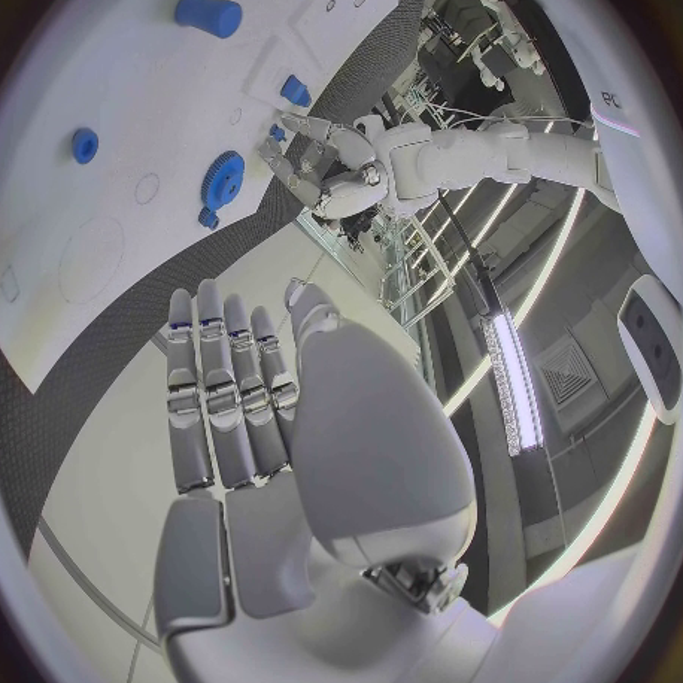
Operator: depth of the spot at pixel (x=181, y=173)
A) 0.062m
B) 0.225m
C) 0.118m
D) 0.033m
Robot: C) 0.118m
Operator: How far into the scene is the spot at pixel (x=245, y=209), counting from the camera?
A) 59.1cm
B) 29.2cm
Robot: B) 29.2cm
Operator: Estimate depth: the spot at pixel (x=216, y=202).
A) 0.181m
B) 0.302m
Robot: A) 0.181m
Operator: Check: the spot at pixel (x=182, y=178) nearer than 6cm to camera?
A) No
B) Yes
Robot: A) No
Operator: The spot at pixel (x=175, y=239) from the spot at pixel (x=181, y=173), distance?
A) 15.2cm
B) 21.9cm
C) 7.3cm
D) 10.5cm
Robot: C) 7.3cm
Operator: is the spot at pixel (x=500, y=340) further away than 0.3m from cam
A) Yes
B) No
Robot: A) Yes
